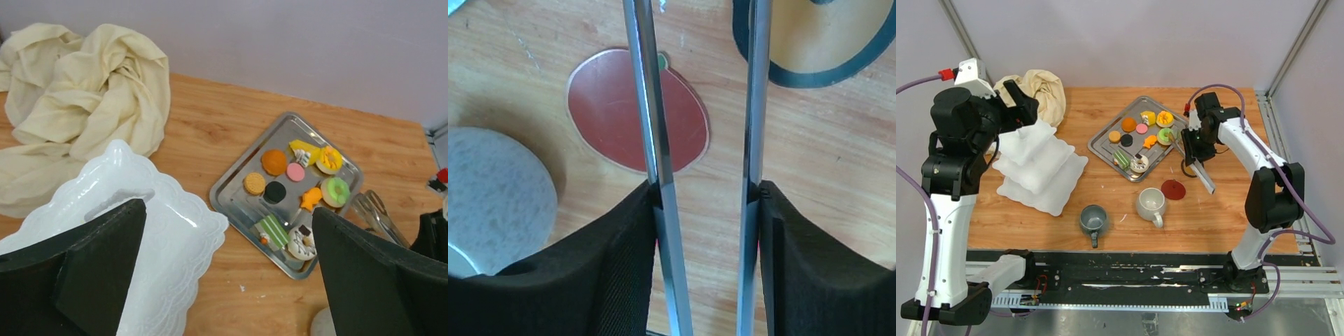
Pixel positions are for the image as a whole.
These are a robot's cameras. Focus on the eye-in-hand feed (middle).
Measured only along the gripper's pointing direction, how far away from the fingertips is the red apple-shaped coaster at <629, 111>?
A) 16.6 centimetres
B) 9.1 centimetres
B
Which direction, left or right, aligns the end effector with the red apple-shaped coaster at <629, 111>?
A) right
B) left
B
